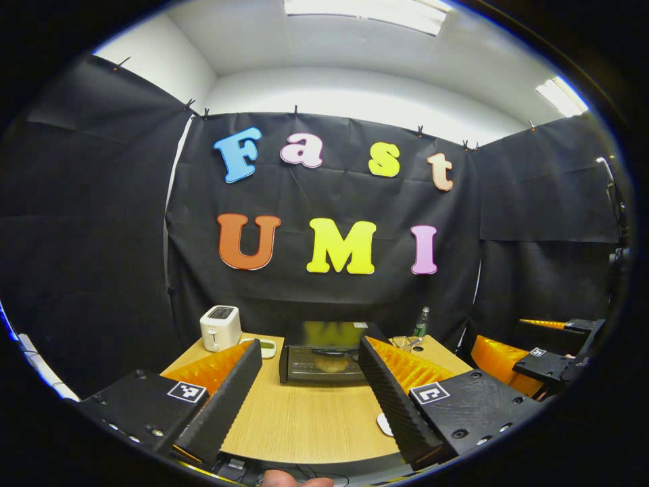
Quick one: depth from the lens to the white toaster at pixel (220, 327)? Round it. 25 inches
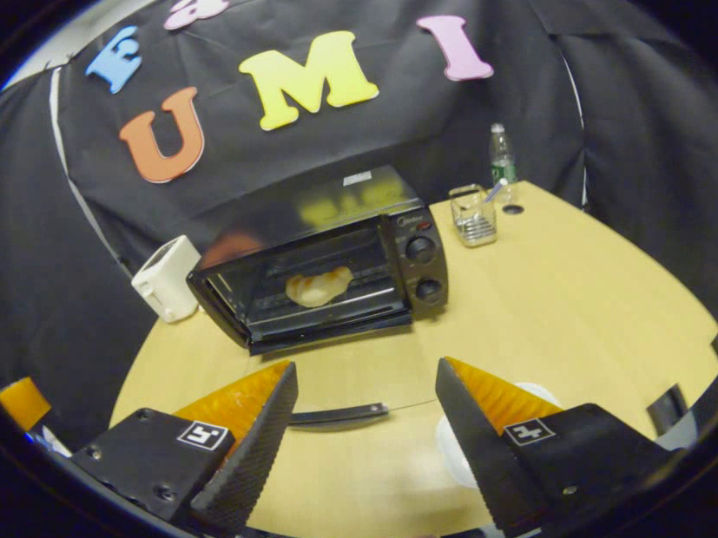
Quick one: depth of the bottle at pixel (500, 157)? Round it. 23 inches
